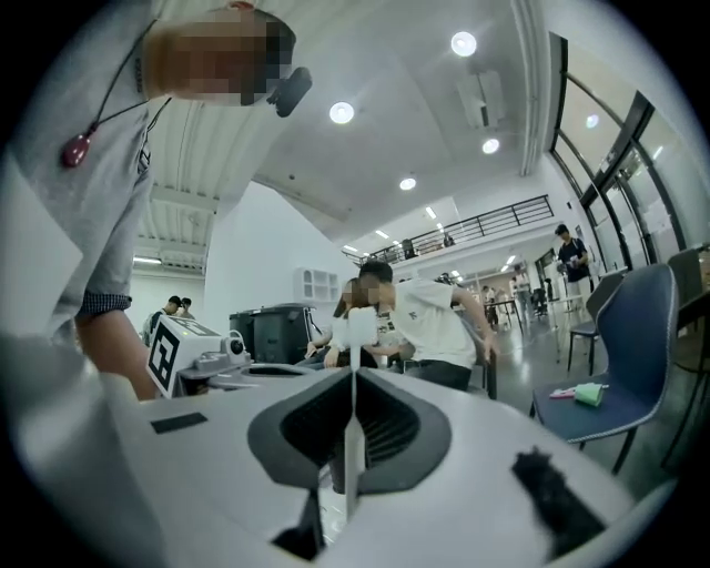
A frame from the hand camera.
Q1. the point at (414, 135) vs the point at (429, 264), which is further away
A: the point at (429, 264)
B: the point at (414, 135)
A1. A

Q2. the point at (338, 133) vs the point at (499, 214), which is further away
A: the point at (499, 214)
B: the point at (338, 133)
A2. A

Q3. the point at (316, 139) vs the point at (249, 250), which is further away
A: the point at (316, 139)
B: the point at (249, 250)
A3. A

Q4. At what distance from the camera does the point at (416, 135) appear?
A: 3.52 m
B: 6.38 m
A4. A

